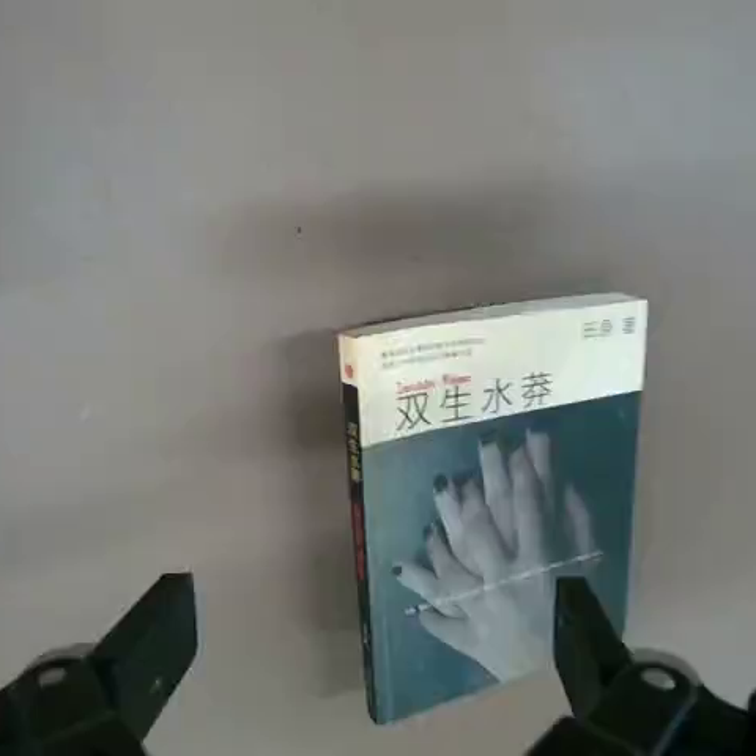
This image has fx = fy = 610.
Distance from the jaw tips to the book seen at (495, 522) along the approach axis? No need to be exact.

16 centimeters.

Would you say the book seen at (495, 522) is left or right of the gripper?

Right.

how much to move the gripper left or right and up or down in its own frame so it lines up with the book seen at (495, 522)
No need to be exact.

5 centimeters to the right, 4 centimeters down.

